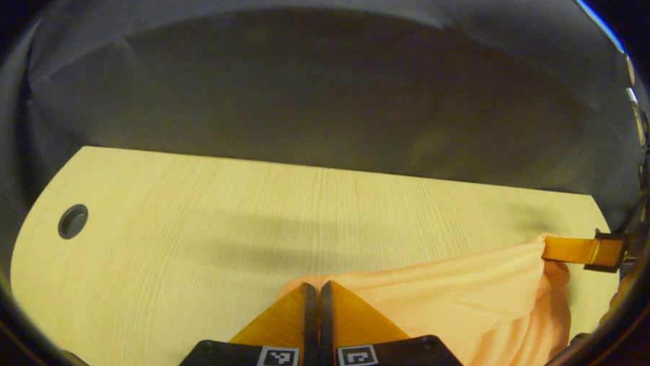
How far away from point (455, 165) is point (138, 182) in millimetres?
498

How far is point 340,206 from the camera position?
12.12 inches

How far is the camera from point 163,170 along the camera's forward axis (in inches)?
12.24

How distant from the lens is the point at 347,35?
0.19 meters

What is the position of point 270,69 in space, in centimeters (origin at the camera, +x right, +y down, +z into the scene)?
(-6.0, -14.3, 22.3)

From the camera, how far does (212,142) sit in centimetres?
28.9

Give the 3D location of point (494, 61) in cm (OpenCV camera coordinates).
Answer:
(21.1, -16.5, 18.7)

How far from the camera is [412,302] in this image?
194mm

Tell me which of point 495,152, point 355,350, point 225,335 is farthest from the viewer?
point 495,152

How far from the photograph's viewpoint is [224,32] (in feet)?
0.62

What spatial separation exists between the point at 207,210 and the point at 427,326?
30.0cm

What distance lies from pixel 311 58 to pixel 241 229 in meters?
0.24

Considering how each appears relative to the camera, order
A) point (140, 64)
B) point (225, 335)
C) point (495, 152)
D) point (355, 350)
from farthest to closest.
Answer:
1. point (495, 152)
2. point (140, 64)
3. point (225, 335)
4. point (355, 350)

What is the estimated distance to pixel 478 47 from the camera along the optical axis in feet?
0.59

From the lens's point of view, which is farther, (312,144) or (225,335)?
(312,144)

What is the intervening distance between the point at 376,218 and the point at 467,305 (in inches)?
7.01

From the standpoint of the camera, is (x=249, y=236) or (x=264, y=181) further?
(x=264, y=181)

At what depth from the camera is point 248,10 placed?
172 mm

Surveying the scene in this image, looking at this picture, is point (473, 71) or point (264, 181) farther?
point (264, 181)

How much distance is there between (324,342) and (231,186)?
0.28 m

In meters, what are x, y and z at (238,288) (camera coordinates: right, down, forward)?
(-0.086, 0.123, 0.201)

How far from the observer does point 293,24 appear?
0.618 ft

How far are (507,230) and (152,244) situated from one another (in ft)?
1.74
